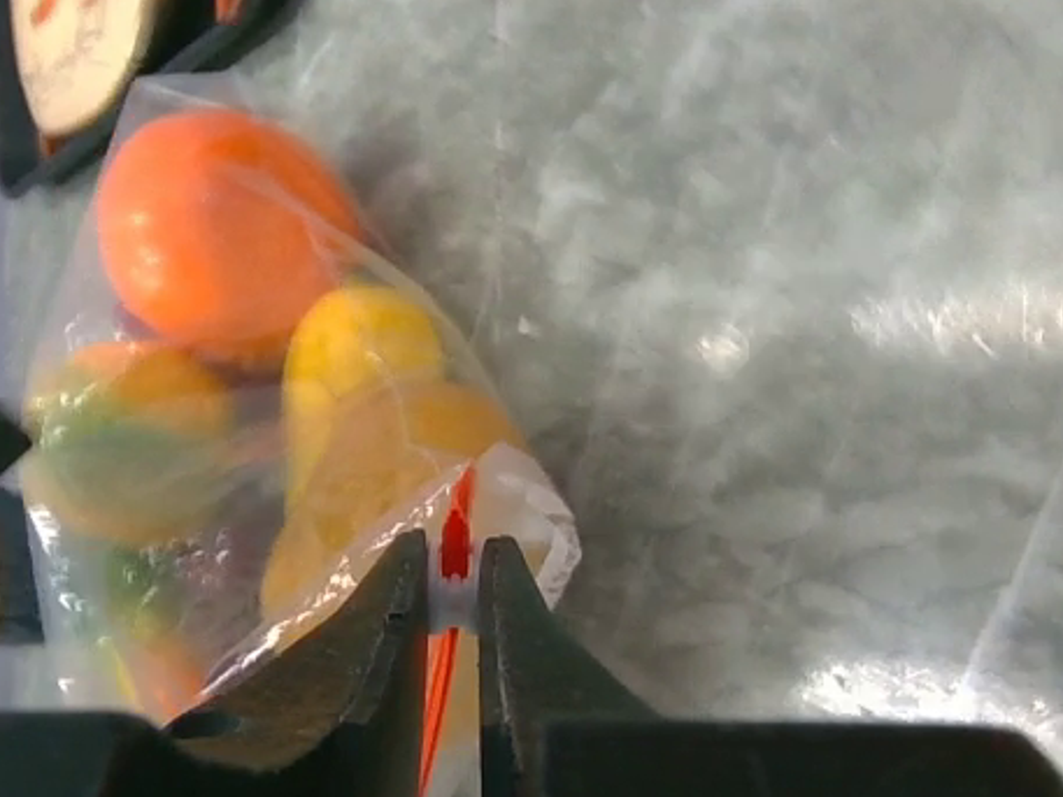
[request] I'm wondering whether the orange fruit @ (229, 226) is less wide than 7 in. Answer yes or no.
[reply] yes
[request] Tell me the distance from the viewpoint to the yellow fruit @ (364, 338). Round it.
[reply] Estimated at 26 cm.
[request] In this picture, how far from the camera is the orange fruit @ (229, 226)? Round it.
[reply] Maybe 26 cm.
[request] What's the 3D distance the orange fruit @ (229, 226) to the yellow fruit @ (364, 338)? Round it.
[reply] Straight line: 5 cm.
